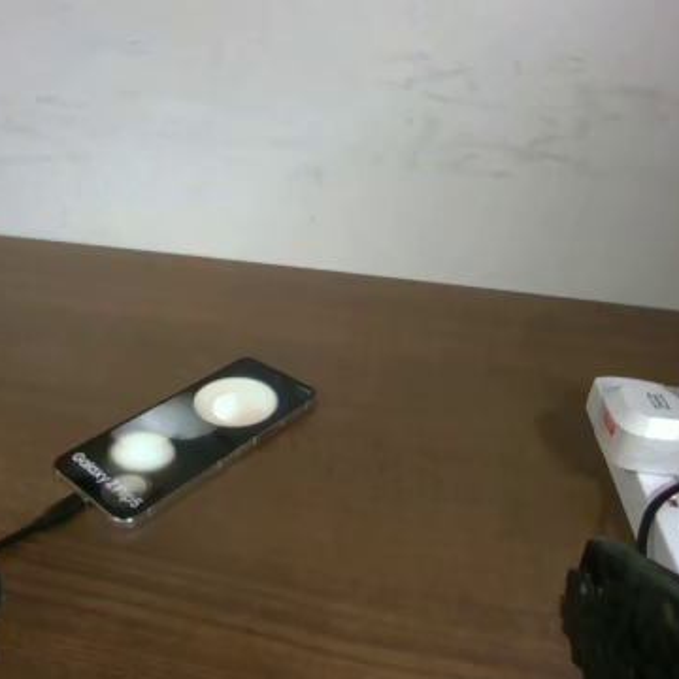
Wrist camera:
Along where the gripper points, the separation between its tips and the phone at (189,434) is 24.6 centimetres.
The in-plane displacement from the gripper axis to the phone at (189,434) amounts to 6.2 centimetres to the left and 13.9 centimetres down.
